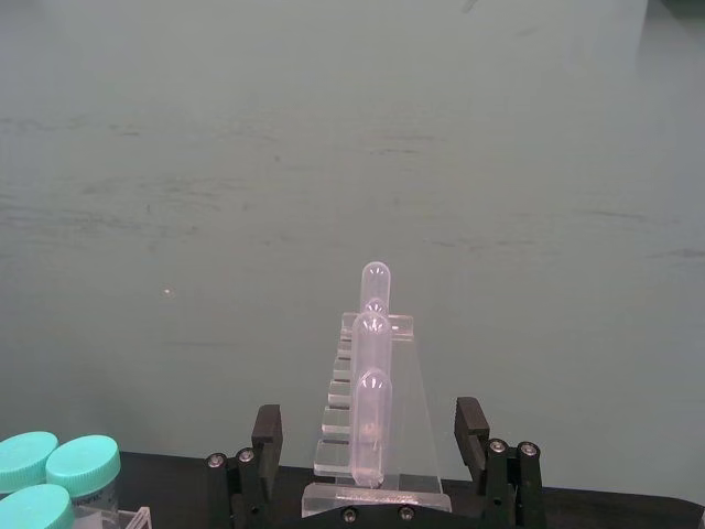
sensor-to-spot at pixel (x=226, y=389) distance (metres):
0.706
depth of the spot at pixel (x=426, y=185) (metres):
0.578
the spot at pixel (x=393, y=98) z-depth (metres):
0.551
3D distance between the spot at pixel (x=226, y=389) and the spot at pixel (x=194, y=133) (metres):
0.400
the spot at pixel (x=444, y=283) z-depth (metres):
0.618
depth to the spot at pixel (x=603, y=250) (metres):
0.585
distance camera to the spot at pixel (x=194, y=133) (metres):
0.584
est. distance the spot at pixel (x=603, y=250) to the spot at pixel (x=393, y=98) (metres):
0.348
